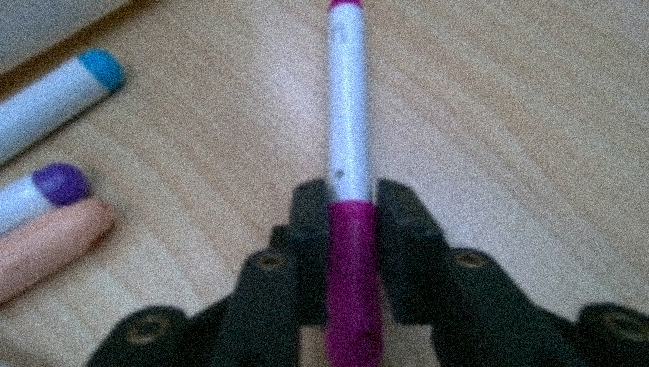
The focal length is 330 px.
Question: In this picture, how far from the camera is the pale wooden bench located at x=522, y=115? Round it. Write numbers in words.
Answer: thirteen centimetres

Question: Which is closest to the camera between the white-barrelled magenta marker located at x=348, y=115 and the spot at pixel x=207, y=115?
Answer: the white-barrelled magenta marker located at x=348, y=115

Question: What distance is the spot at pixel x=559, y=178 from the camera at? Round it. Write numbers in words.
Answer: twelve centimetres

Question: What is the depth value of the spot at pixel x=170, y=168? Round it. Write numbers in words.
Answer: twelve centimetres

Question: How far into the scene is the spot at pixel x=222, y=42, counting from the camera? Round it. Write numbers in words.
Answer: fourteen centimetres

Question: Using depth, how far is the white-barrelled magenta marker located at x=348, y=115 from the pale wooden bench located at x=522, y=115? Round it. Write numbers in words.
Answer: eight centimetres

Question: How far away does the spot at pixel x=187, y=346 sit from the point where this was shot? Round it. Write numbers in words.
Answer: six centimetres

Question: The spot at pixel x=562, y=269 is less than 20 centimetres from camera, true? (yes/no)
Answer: yes

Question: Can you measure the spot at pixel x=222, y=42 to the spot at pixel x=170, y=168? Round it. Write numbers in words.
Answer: six centimetres

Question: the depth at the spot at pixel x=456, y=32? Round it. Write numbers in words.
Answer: fourteen centimetres

